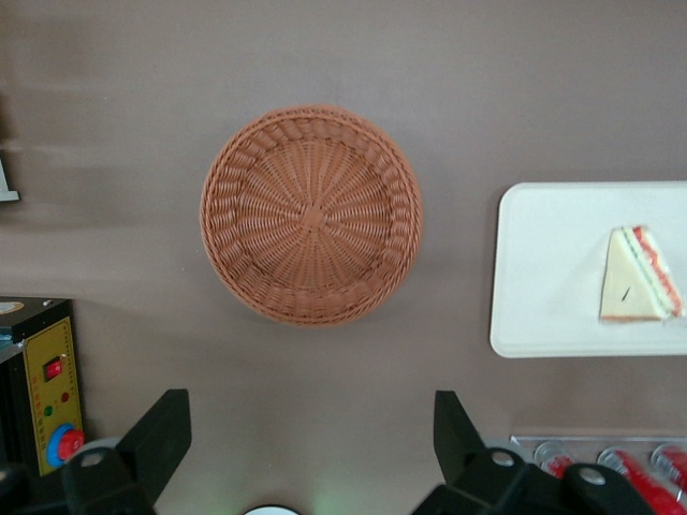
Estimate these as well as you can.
Tell me if the basket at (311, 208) is further right than the fingers. Write 1 for yes and 0 for no.
0

Would the hand remain short of the basket following a 100 cm forward move along its axis? Write 1 for yes and 0 for no.
0

